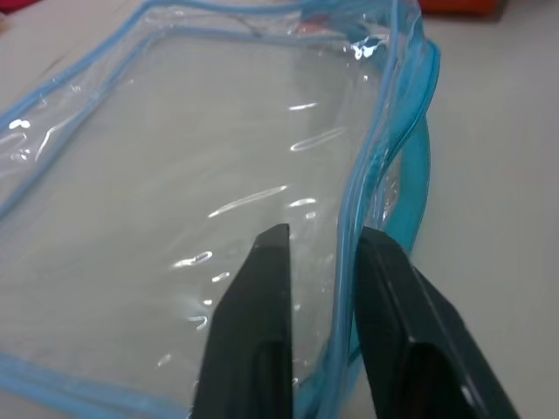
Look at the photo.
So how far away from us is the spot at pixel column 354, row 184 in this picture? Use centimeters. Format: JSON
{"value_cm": 9.0}

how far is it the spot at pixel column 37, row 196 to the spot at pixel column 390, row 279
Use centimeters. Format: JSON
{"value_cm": 19.2}

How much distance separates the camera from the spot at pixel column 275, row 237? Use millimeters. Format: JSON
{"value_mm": 75}

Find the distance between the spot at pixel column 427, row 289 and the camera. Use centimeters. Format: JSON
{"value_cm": 6.5}

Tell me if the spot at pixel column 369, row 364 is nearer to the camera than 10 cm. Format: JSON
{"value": true}

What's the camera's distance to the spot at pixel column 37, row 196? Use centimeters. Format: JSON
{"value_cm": 18.2}

